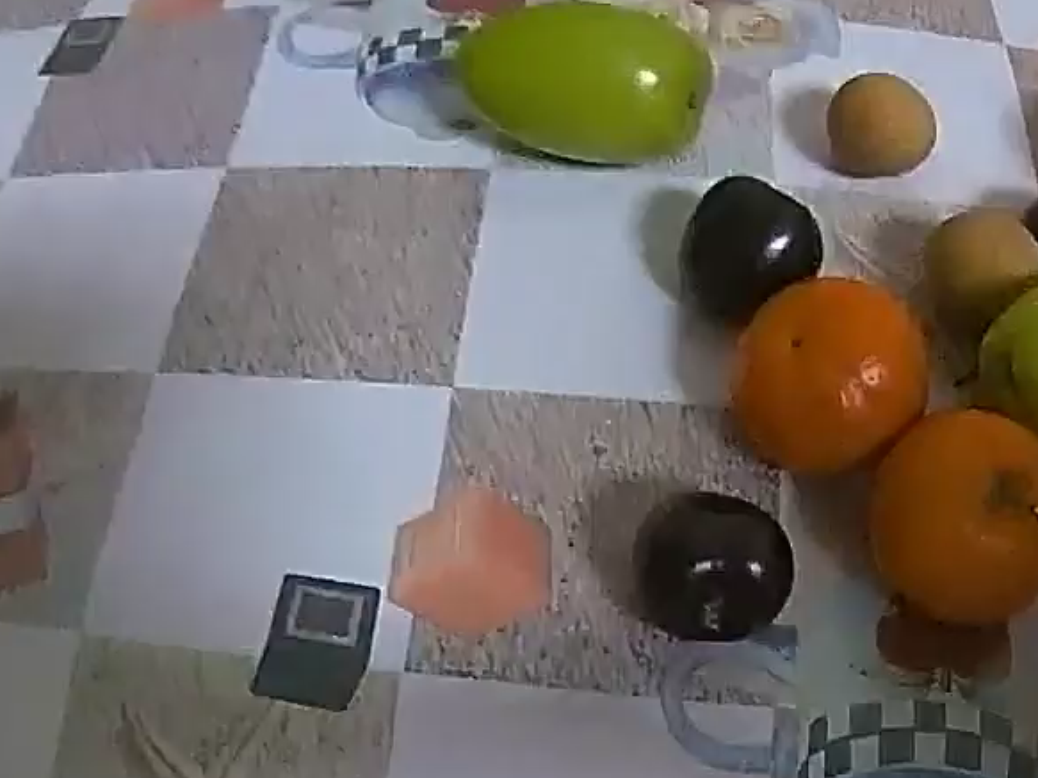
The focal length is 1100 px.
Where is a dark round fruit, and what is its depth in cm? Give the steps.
Pixel: (711, 552)
Edges: (636, 566), (793, 566)
Apparent size = 793 - 636 = 157 px
True size ~ 2.7 cm
Depth = focal length * true size / apparent size = 1100 * 2.7 / 157 = 18.9 cm
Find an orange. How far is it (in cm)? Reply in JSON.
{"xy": [830, 360], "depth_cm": 18.4}
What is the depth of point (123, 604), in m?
0.212
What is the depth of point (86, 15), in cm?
29.6
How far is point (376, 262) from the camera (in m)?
0.241
